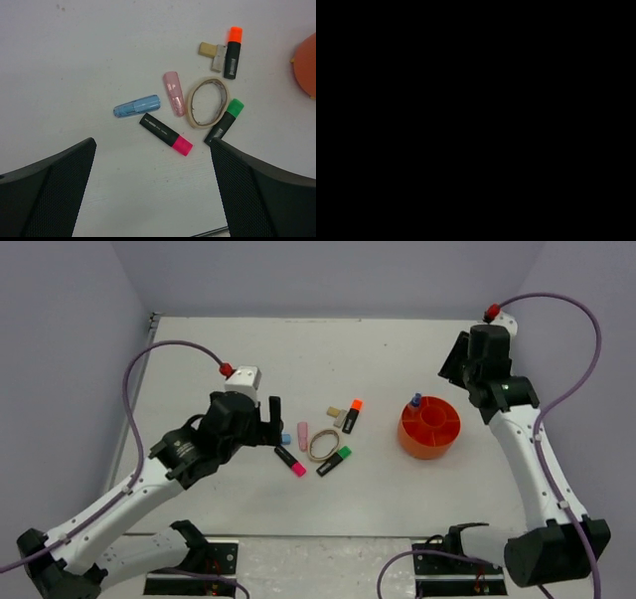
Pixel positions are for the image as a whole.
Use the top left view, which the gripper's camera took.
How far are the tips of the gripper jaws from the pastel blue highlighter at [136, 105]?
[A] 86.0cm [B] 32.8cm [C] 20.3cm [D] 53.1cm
[C] 20.3cm
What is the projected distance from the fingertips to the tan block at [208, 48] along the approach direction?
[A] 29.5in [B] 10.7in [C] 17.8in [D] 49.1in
[B] 10.7in
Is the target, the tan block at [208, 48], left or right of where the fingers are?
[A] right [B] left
[A] right
